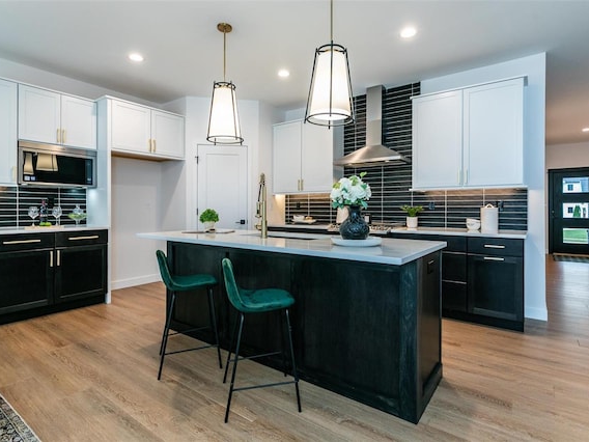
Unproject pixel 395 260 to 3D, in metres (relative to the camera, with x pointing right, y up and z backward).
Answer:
(0.51, -0.20, -1.73)

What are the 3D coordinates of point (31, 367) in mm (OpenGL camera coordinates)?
(-1952, -1092, -2678)

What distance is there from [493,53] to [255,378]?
3.93 meters

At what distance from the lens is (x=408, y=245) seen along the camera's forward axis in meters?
2.28

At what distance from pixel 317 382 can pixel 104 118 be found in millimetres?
4058

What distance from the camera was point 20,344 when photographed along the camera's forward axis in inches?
124

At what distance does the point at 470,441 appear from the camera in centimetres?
177

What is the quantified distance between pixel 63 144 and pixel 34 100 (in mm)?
529

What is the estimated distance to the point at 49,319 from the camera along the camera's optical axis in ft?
12.7

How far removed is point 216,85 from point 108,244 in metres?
2.60

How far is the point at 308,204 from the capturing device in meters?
5.72

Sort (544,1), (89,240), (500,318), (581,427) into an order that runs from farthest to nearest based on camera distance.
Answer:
(89,240), (500,318), (544,1), (581,427)

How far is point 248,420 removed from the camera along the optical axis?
199 cm

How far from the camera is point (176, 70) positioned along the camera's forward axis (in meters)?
4.28

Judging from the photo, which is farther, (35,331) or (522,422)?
(35,331)

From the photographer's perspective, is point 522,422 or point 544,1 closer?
point 522,422

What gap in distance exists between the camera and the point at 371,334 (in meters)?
2.09

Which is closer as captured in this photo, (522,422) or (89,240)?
(522,422)

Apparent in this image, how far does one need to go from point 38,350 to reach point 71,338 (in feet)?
0.92

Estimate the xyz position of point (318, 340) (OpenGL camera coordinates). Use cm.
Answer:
(16, -79, -232)

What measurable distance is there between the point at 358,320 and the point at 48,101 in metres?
4.24

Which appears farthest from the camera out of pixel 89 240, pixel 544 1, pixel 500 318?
pixel 89 240

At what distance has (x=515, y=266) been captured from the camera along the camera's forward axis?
331 centimetres
